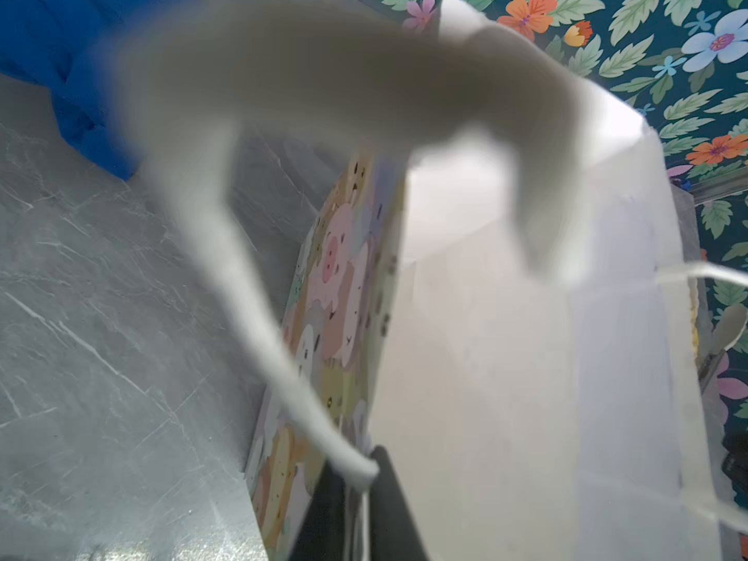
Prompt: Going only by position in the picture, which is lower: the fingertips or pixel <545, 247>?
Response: The fingertips are lower in the picture.

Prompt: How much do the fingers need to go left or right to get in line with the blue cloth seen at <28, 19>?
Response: Roughly 23.8 centimeters left.

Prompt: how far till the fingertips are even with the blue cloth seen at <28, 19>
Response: Still 24.3 centimeters.

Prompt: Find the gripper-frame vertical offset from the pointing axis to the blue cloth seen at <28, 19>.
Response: A correction of 12.7 centimeters up.

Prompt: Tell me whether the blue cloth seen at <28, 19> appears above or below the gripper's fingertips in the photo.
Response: In the photo, the blue cloth seen at <28, 19> is above the gripper's fingertips.

